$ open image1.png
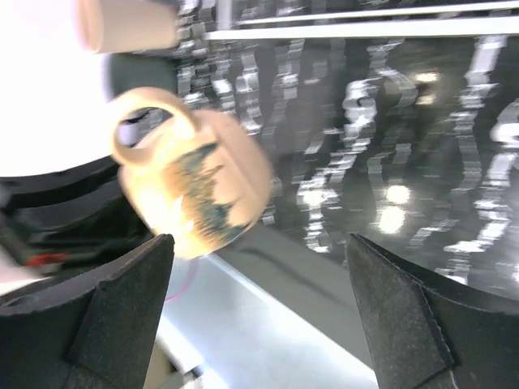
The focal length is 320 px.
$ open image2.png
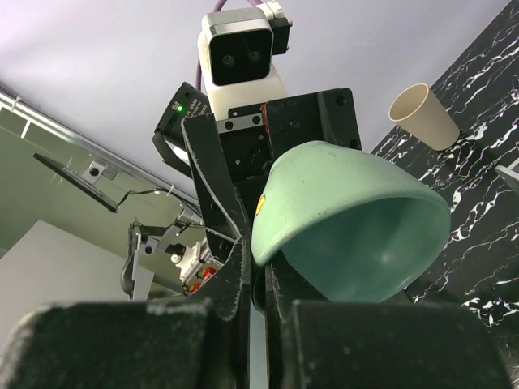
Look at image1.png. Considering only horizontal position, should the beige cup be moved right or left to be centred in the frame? right
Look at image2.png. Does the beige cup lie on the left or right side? right
